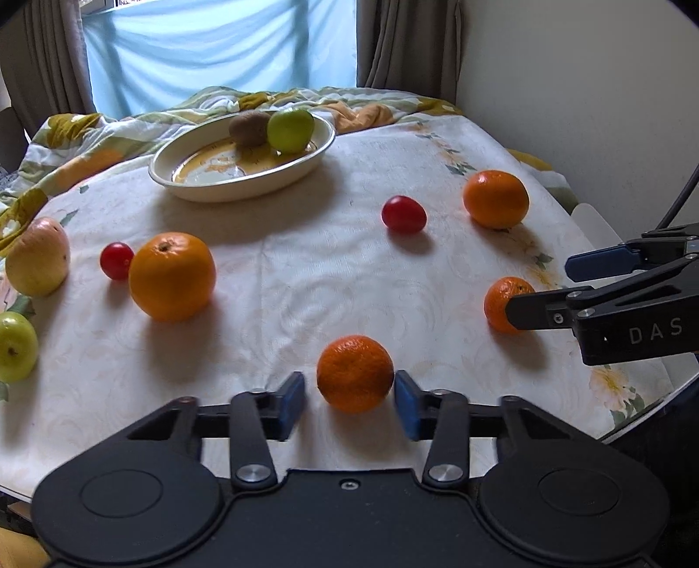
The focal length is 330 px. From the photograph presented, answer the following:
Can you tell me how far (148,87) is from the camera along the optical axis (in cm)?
105.2

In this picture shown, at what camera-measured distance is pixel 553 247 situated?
9.51 inches

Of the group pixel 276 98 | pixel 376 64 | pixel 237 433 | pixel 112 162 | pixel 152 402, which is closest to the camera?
pixel 237 433

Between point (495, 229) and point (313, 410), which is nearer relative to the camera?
point (313, 410)

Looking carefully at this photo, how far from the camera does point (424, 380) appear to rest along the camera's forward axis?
0.552 feet

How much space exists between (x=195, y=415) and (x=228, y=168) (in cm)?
29.0

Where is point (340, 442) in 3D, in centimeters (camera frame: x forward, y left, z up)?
(14.5, 0.5, -6.5)

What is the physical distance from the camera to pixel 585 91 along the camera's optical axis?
1.732ft

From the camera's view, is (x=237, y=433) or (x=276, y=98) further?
(x=276, y=98)

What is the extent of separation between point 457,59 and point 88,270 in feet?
4.80

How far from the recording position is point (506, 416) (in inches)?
3.28

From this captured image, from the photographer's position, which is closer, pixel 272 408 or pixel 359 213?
pixel 272 408

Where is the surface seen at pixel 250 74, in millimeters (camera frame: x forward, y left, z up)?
(1162, 458, 1057)

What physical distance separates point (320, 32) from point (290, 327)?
60.29 inches

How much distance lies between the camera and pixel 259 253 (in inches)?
8.90

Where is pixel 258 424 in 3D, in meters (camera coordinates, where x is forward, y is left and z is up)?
(0.082, 0.025, -0.032)

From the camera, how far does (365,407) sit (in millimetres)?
139

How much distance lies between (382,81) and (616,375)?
145.4 centimetres

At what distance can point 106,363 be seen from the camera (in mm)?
164

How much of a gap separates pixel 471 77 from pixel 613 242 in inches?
47.07

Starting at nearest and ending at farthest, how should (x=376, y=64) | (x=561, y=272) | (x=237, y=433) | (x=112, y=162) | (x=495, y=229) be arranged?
1. (x=237, y=433)
2. (x=561, y=272)
3. (x=495, y=229)
4. (x=112, y=162)
5. (x=376, y=64)

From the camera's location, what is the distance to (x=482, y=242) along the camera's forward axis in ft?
0.80

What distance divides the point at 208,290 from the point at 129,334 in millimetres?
66
